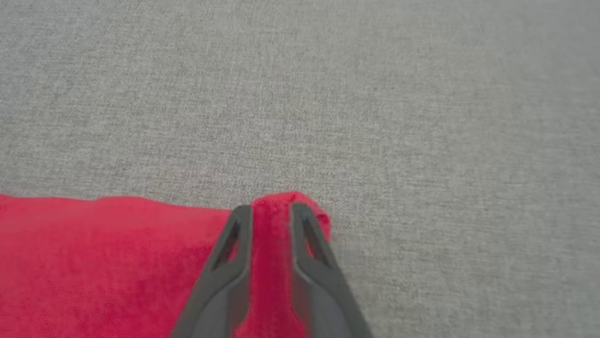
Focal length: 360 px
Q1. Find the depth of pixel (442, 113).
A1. It's about 13.9 centimeters away.

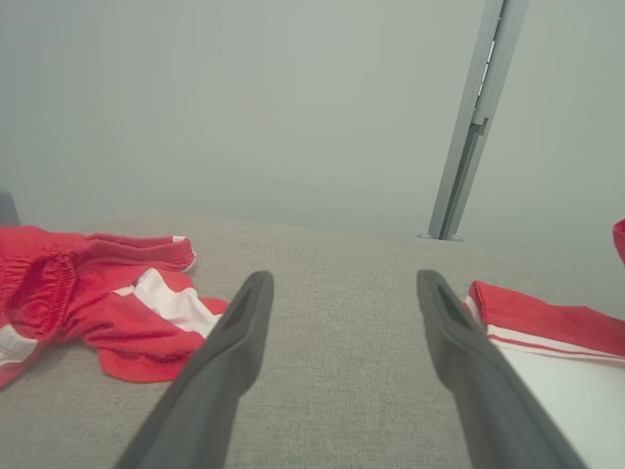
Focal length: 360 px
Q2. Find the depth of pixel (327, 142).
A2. It's about 72.6 centimeters away.

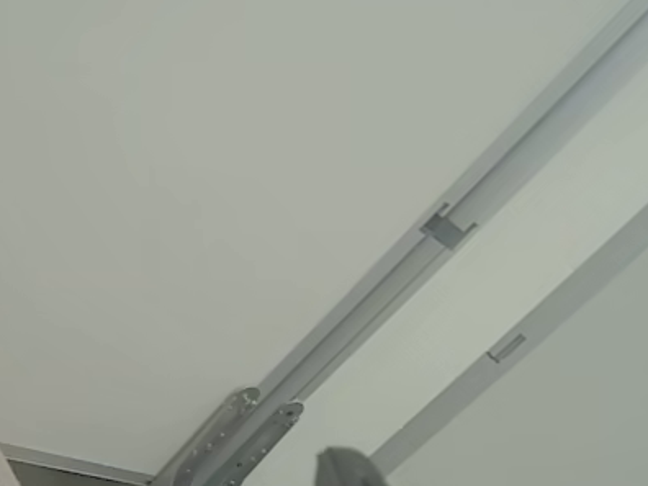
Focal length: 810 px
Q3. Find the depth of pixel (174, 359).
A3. It's about 69.7 centimeters away.

